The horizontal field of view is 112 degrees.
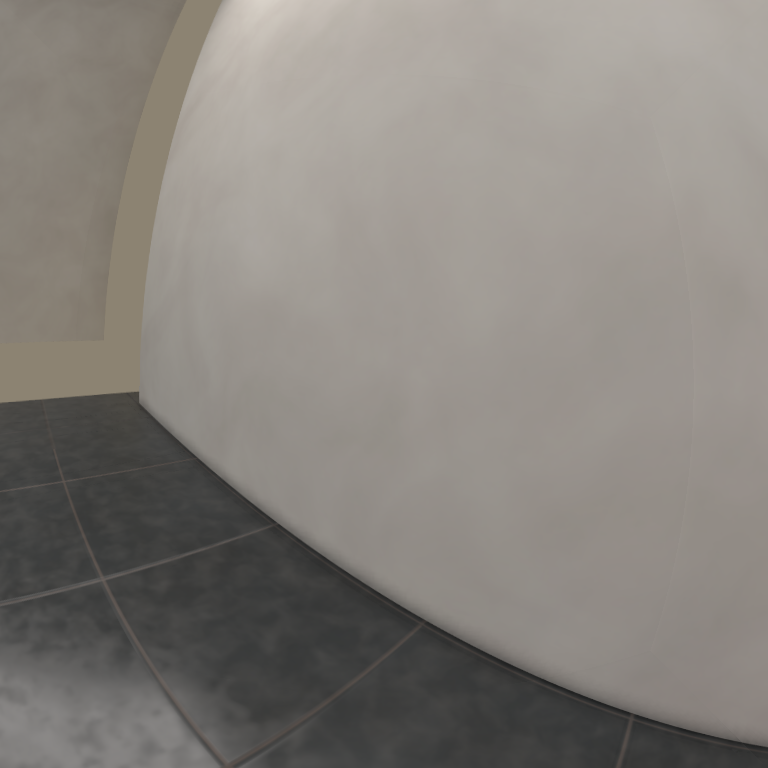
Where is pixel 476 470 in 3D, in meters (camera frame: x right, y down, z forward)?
(0.110, 0.103, 0.453)

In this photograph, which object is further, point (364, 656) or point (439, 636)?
point (439, 636)

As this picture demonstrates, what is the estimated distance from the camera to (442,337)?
0.470m

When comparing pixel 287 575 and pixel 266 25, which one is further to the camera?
pixel 266 25

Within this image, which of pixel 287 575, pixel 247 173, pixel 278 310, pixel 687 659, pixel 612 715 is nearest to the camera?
pixel 687 659

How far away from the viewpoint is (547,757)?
10.69 inches

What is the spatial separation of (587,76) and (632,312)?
0.289 m

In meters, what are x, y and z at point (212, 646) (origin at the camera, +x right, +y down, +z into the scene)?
(-0.216, 0.331, 0.387)

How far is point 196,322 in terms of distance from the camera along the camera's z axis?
0.861 m

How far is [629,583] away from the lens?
0.338 m

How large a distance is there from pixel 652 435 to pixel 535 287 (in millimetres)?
199

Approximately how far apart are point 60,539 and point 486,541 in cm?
67.4

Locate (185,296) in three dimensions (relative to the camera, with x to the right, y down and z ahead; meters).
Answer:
(-0.505, -0.223, 0.899)

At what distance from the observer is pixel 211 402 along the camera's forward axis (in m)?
0.831

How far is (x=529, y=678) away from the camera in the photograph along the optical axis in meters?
0.400

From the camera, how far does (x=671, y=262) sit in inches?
11.92

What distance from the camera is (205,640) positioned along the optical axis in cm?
39.3

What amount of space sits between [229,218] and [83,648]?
0.820m

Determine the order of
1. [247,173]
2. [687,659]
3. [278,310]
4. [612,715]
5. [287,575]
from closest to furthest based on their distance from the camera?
[687,659]
[612,715]
[287,575]
[278,310]
[247,173]

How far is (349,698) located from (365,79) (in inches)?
34.66

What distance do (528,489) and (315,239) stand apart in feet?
1.572

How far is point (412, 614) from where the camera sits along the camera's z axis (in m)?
0.521

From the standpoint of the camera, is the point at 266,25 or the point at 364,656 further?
the point at 266,25
